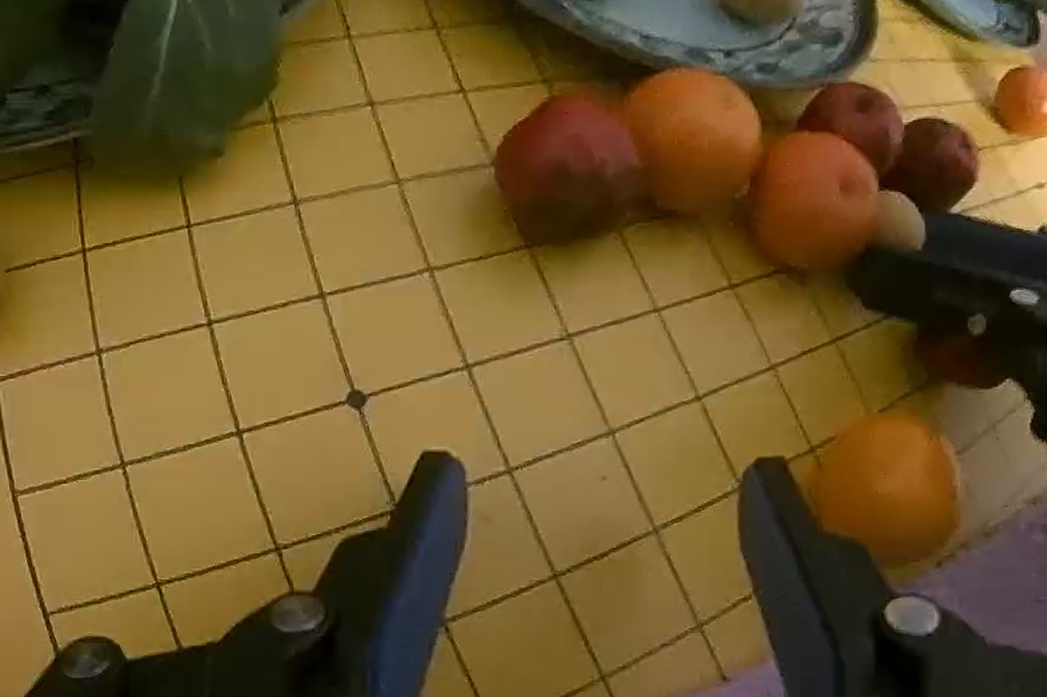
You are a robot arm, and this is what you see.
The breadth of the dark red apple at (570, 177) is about 1 in.
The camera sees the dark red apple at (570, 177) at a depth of 6 in.
